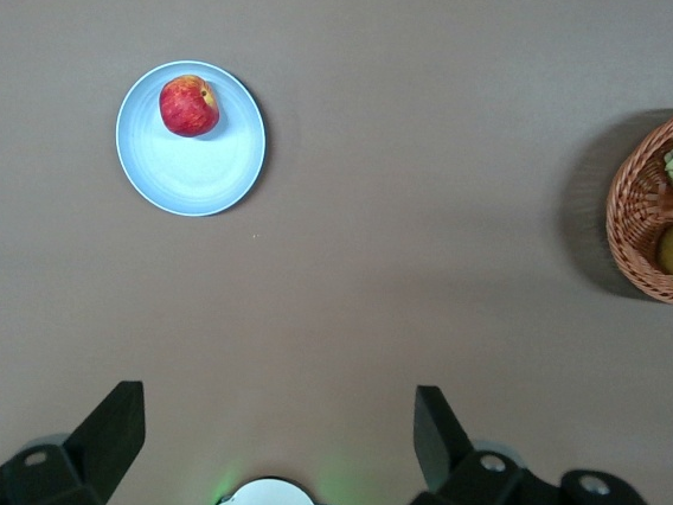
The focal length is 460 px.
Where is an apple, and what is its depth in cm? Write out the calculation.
Pixel: (190, 106)
Endpoints: (179, 76), (196, 135)
Size in the image = sqrt((196 - 179)^2 + (135 - 76)^2) = 61 px
Actual size: about 6.7 cm
Depth = focal length * actual size / size in the image = 460 * 6.7 / 61 = 50.5 cm
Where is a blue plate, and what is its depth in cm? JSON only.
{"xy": [194, 173], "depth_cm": 62.4}
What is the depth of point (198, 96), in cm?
51.2
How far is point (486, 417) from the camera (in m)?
0.681
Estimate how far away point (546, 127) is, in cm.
58.9
